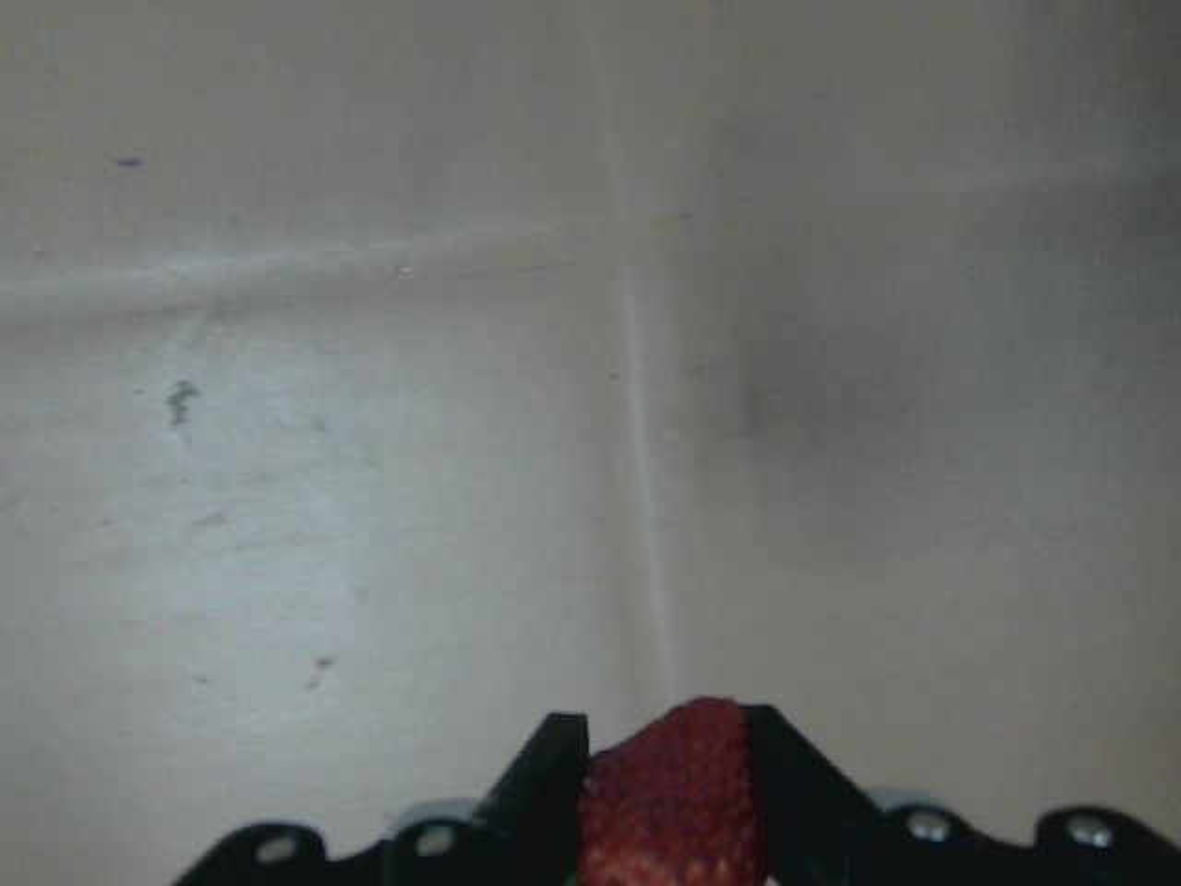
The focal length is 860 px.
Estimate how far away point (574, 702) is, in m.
0.237
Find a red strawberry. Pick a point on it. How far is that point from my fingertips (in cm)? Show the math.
Where the fingertips would meet: at (658, 754), depth: about 16.0 cm
Red strawberry: at (667, 807), depth: about 12.1 cm
Ahead = object depth - fingertip depth = 12.1 - 16.0 = -3.9 cm
Right of the fingertips: about -0.2 cm
Down from the fingertips: about -0.7 cm
Straight-line distance = sqrt(ahead^2 + right^2 + down^2) = sqrt((-3.9)^2 + (-0.2)^2 + (-0.7)^2) = 4.0 cm
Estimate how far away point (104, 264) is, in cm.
21.3
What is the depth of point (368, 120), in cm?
20.4
